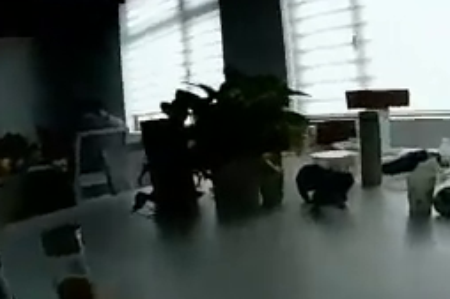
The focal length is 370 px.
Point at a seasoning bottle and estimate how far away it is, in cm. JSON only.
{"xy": [62, 243], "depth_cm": 40.3}
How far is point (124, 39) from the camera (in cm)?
403.3
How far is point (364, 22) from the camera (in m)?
2.224
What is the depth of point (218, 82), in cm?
317.5
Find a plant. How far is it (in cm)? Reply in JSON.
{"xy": [240, 119], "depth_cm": 89.3}
